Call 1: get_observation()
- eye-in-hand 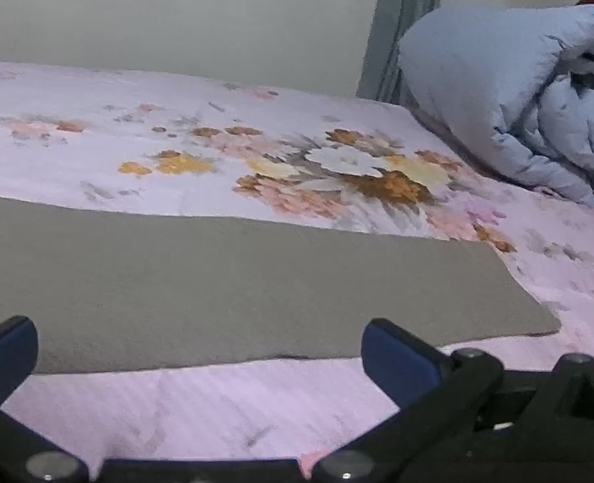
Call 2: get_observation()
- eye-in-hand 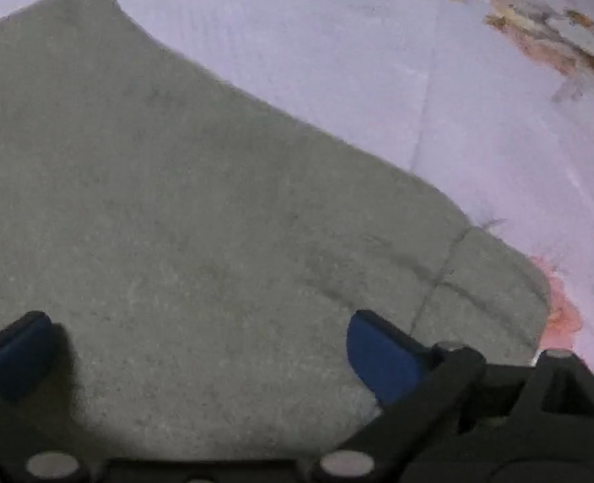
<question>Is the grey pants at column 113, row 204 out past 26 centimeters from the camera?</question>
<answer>no</answer>
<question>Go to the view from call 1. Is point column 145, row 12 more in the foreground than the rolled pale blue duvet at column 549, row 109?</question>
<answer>no</answer>
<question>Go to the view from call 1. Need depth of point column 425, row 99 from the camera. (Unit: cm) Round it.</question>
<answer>about 102 centimeters</answer>
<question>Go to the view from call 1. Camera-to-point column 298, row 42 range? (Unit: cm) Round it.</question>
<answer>about 156 centimeters</answer>
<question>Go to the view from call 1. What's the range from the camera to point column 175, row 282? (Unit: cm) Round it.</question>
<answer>about 34 centimeters</answer>
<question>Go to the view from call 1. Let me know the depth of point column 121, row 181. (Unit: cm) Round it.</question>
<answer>about 49 centimeters</answer>
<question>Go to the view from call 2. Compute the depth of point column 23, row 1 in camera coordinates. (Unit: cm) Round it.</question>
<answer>about 31 centimeters</answer>
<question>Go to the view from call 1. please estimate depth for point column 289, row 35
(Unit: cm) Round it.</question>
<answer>about 155 centimeters</answer>
